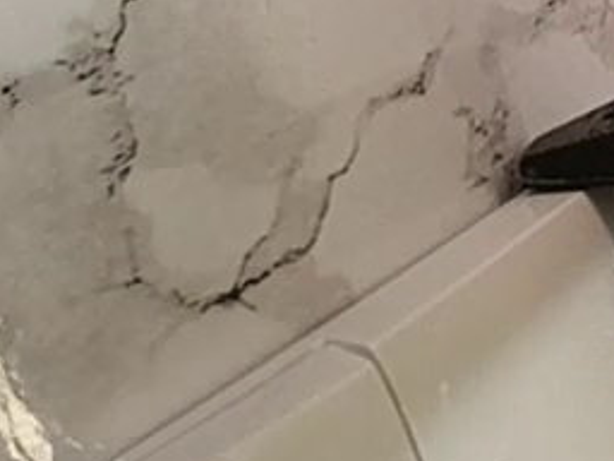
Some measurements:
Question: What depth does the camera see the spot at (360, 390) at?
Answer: 0.091 m

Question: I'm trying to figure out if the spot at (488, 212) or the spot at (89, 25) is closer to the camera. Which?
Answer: The spot at (89, 25)

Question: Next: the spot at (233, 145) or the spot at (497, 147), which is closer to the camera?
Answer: The spot at (233, 145)

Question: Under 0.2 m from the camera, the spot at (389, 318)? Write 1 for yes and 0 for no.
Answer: 1

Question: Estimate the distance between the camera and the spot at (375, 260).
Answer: 0.115 m

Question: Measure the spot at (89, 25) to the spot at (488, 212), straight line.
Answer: 0.068 m

